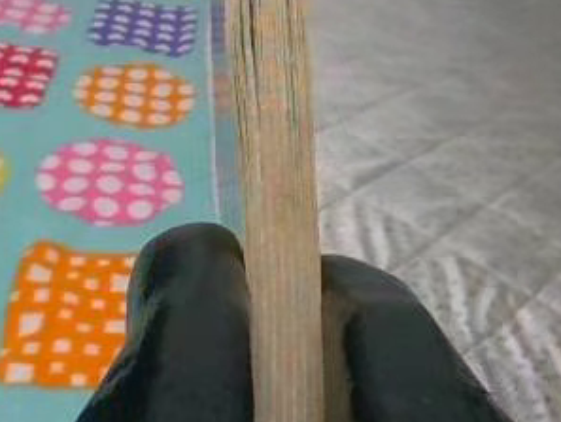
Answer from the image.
What depth does the camera see point 14,328 at? [m]
It's roughly 0.502 m from the lens.
Is distance camera to point 458,377 smaller than 0.1 m?
yes
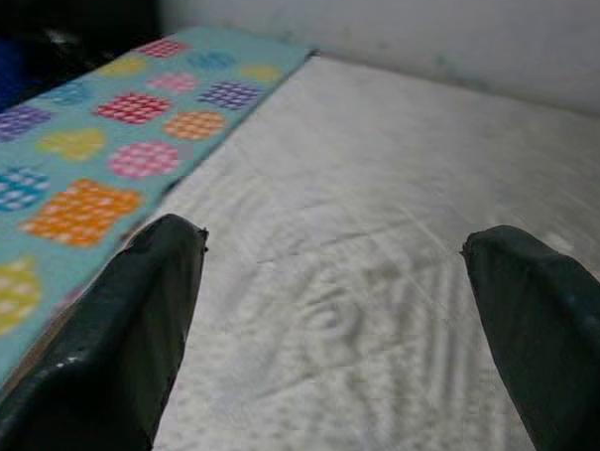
What depth does the camera see point 476,423 at? [m]
It's roughly 0.428 m from the lens.
Is distance camera to point 450,438 smaller than 0.56 m?
yes
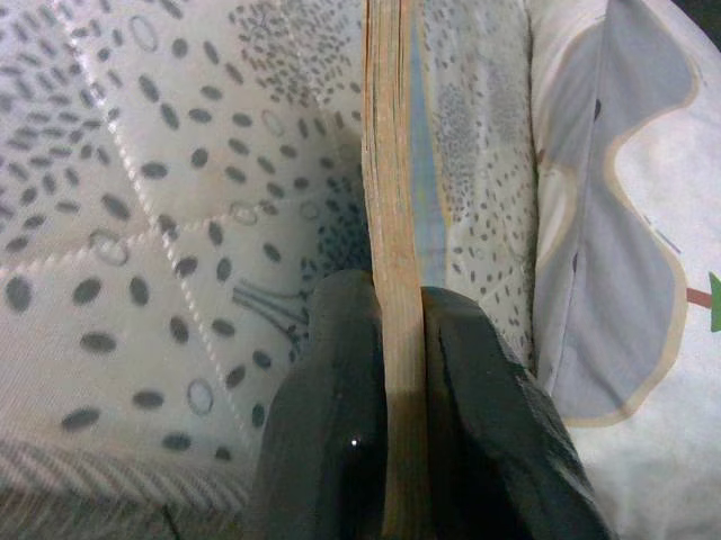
What depth does the camera see point 644,217 at? [m]
It's roughly 0.333 m from the lens.
Is distance camera to point 399,331 smaller than 0.05 m?
no
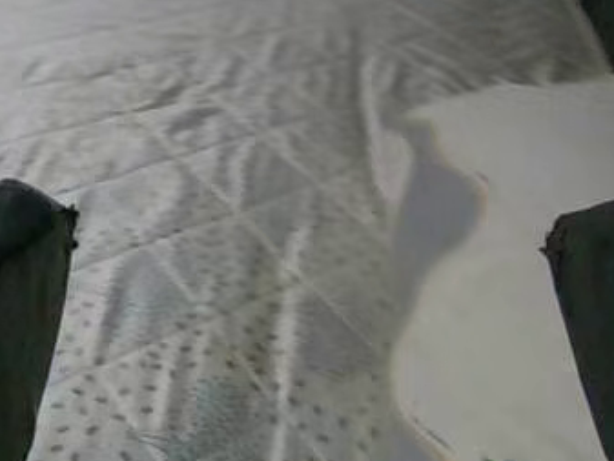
What depth does the camera see point 148,259 at? [m]
It's roughly 0.603 m from the lens.
Is distance camera to point 494,330 smaller than 0.73 m?
yes
